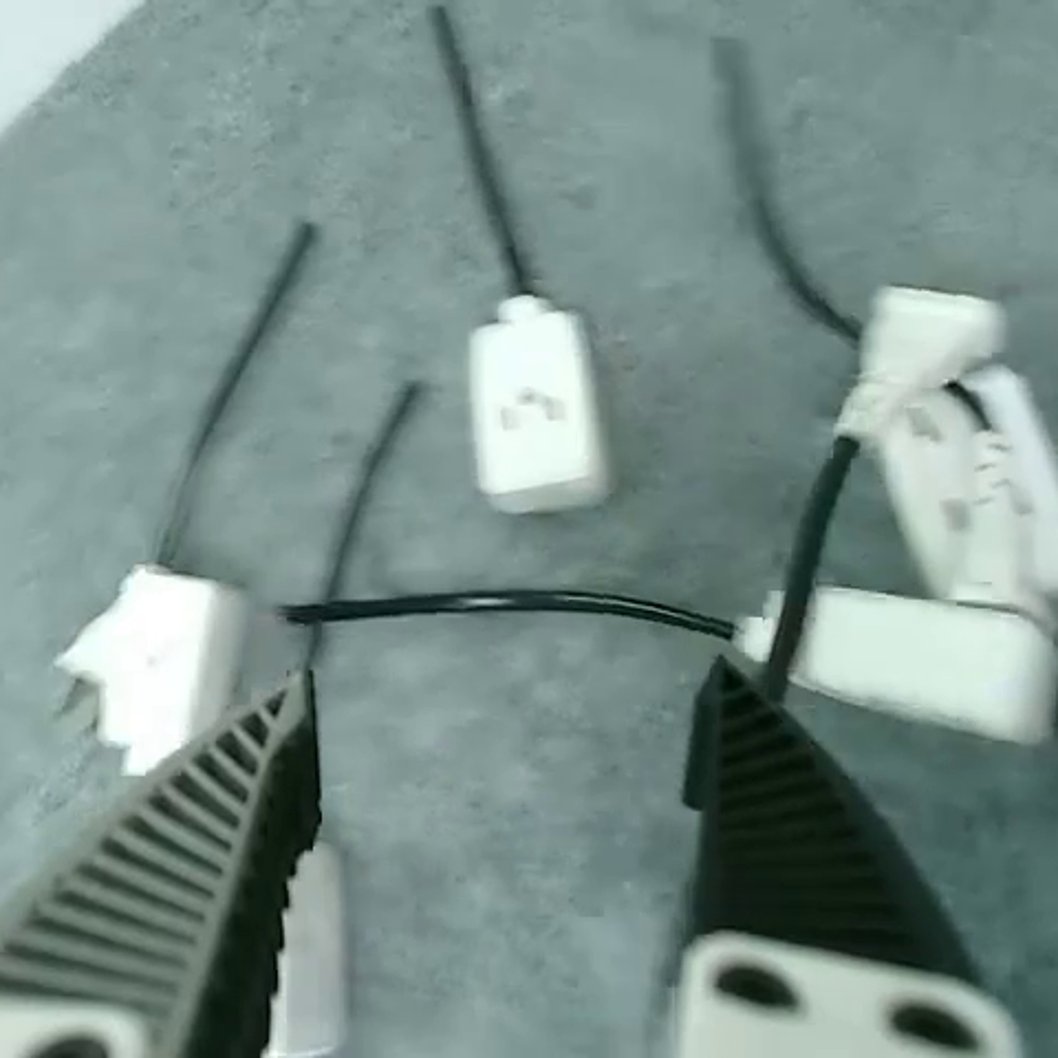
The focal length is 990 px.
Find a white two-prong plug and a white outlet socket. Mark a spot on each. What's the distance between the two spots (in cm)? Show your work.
White two-prong plug: pixel (157, 655), depth ~ 27.9 cm
White outlet socket: pixel (536, 411), depth ~ 25.6 cm
Offset in the image plane ~ 12.3 cm
Depth offset = 27.9 - 25.6 = 2.3 cm
Total distance = sqrt(offset in the image plane**2 + depth offset**2) = sqrt(12.3**2 + 2.3**2) = 12.5 cm
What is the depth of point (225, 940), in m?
0.085
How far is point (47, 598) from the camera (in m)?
0.328
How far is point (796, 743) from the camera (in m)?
0.107
